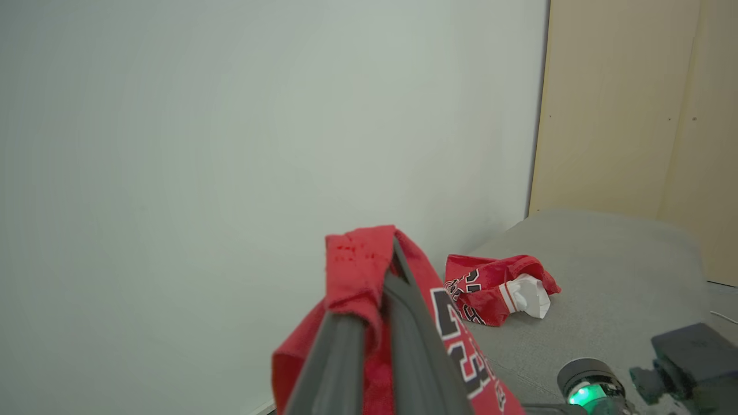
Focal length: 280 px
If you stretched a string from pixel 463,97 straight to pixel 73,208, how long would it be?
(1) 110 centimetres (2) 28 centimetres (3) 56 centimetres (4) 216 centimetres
1
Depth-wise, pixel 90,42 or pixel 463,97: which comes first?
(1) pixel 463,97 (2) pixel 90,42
2
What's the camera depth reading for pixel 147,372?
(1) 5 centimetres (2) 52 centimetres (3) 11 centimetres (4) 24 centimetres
2
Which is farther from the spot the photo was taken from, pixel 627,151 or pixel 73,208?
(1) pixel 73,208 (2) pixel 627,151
2
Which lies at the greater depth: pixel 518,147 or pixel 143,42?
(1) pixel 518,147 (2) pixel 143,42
1
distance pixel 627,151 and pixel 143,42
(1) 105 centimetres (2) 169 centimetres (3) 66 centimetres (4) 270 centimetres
2
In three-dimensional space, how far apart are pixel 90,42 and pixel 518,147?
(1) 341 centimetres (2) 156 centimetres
2
